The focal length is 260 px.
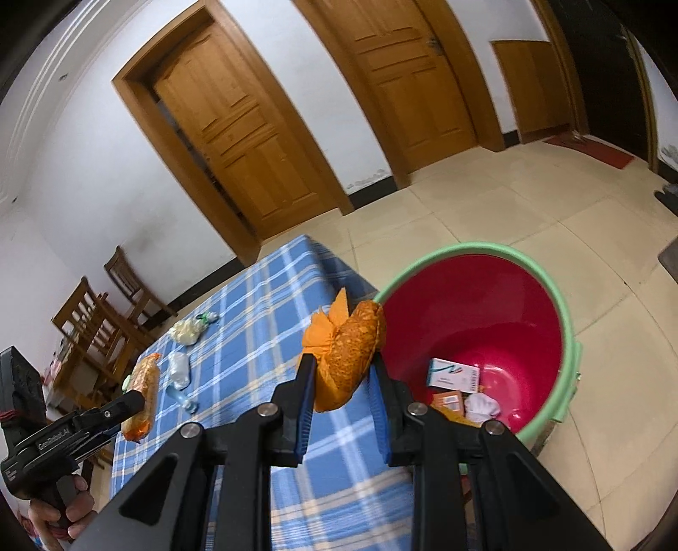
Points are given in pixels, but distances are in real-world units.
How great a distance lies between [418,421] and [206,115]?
2224 mm

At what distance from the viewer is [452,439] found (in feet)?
0.201

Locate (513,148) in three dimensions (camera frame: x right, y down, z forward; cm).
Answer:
(133.3, -111.6, 143.4)

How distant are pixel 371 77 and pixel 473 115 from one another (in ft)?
2.822

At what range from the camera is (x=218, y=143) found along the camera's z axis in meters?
1.620

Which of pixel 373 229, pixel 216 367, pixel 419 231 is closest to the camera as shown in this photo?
pixel 216 367

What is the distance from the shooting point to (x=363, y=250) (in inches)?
55.05

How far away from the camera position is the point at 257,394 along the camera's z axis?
0.838ft

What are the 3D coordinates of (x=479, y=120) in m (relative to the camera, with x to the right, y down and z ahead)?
(1.093, -1.358, 1.472)

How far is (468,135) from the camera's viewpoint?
165.4cm

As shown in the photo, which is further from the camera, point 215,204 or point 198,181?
point 215,204

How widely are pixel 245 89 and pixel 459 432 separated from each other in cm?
207.0

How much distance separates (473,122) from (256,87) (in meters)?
1.681

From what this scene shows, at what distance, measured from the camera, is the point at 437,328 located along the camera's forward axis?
0.375 meters

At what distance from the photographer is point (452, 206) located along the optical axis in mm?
1285

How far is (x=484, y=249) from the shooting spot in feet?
0.837

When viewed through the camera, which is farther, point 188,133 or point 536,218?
point 188,133
